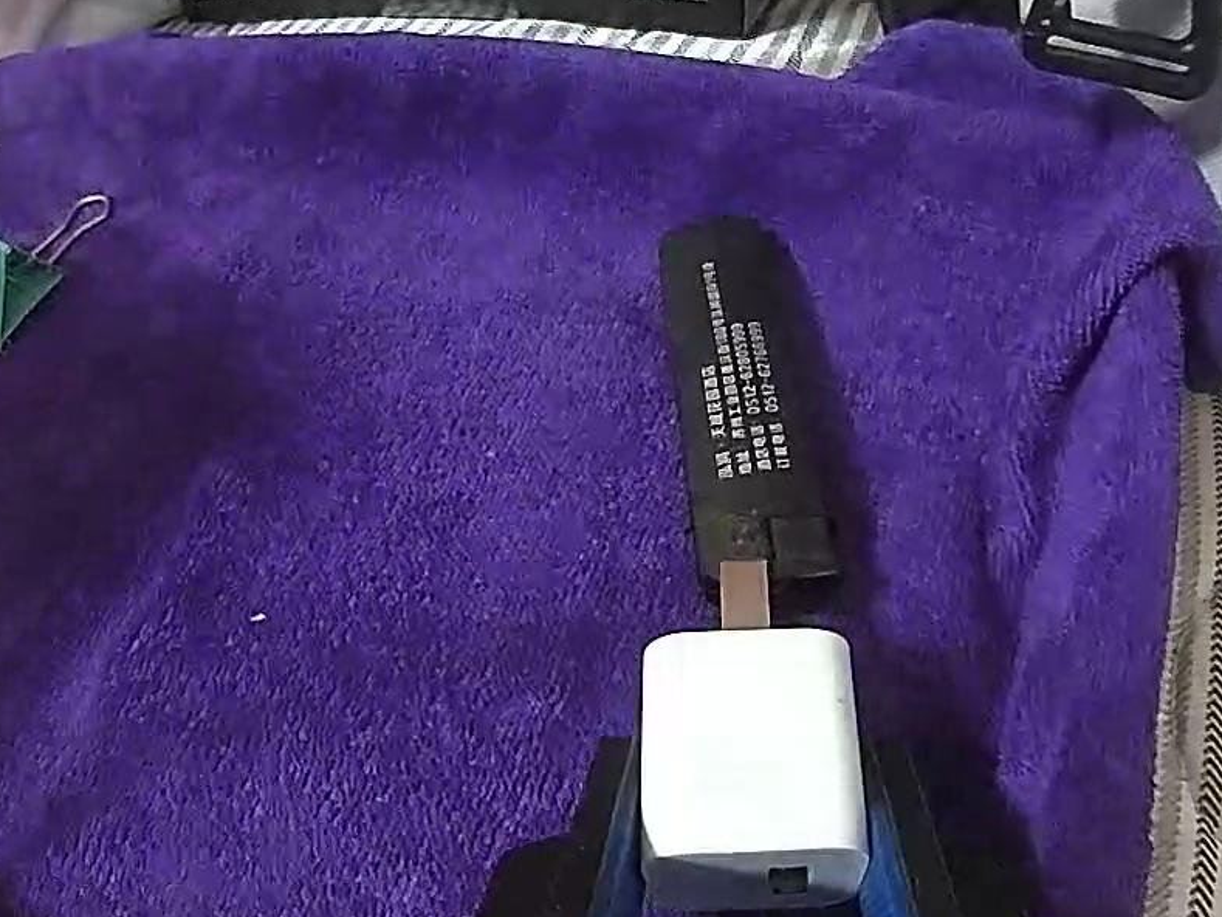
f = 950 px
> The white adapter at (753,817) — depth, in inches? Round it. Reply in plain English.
Measured from the camera, the white adapter at (753,817) is 4 inches away.
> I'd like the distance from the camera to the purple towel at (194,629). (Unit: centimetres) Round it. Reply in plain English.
The distance from the camera to the purple towel at (194,629) is 14 centimetres.
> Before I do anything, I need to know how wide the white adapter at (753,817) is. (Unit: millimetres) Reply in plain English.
A grasp on the white adapter at (753,817) requires a jaw opening of about 25 millimetres.
